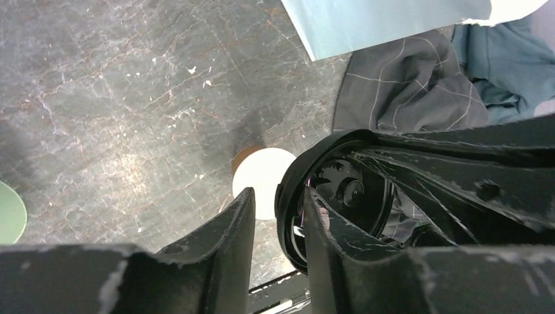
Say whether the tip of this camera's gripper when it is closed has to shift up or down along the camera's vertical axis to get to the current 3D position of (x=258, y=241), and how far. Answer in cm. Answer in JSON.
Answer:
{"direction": "down", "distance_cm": 11.4}

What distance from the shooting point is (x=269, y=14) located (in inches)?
15.09

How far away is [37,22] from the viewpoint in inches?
12.04

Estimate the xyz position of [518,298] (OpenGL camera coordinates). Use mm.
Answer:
(25, -15, -30)

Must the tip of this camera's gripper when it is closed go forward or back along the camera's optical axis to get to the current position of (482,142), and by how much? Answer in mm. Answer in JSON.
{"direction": "back", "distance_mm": 28}

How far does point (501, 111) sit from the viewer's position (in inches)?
19.26

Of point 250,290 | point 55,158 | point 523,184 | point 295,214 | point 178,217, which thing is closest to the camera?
point 523,184

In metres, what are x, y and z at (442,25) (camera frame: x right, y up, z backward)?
(0.120, 0.100, -0.210)

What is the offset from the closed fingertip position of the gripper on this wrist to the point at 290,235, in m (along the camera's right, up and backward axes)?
(0.007, -0.023, -0.001)

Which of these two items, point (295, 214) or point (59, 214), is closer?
point (295, 214)

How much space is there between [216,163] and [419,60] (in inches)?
13.91

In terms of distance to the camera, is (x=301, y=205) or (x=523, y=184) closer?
(x=523, y=184)

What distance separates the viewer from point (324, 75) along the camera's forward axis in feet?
1.405

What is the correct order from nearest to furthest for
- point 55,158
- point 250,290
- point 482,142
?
point 482,142 < point 55,158 < point 250,290

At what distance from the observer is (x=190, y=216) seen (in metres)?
0.407

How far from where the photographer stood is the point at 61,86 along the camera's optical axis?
32.4cm

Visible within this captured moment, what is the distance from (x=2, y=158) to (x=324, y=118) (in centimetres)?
40.9

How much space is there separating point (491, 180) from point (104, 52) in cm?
39.0

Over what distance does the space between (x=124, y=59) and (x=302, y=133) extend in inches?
10.03

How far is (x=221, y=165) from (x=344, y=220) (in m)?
0.327

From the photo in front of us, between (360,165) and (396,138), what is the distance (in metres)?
0.032

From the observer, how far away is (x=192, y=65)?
36.5cm

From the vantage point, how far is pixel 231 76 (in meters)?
0.384

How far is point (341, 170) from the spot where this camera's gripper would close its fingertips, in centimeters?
5.0

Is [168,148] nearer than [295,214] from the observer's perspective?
No

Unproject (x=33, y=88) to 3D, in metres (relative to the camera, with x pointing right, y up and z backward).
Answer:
(-0.281, 0.078, -0.316)

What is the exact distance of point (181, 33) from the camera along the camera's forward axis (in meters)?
0.353
